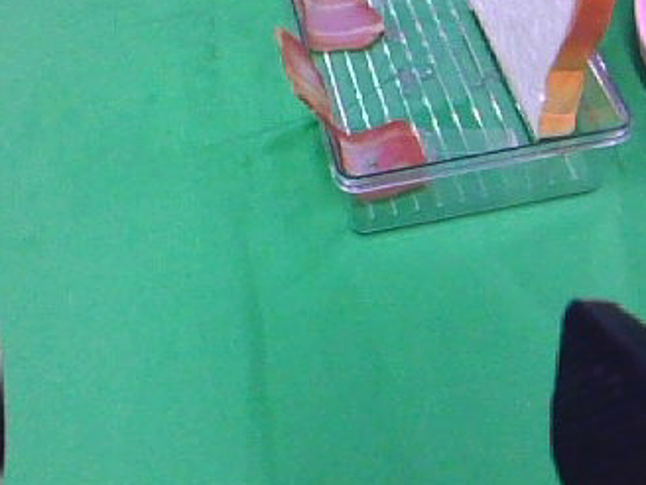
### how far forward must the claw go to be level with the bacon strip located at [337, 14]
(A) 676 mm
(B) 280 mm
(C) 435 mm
(C)

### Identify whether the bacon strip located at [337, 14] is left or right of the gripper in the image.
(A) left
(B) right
(B)

